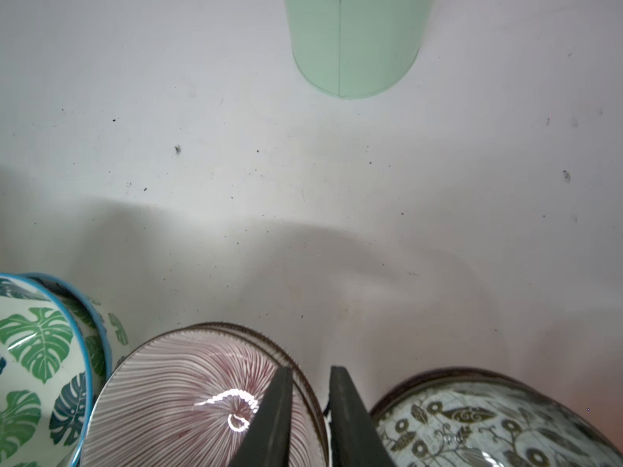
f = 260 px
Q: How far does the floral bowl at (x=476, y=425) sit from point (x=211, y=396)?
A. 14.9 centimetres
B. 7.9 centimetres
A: A
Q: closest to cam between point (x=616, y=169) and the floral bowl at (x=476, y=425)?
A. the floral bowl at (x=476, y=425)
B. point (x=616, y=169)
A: A
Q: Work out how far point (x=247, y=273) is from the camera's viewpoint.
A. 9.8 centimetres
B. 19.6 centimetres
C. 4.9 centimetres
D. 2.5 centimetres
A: B
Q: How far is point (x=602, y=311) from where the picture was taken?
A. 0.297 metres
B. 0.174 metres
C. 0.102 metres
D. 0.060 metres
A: B
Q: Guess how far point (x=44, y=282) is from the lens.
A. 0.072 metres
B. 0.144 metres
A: B
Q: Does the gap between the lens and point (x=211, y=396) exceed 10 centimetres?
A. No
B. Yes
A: B
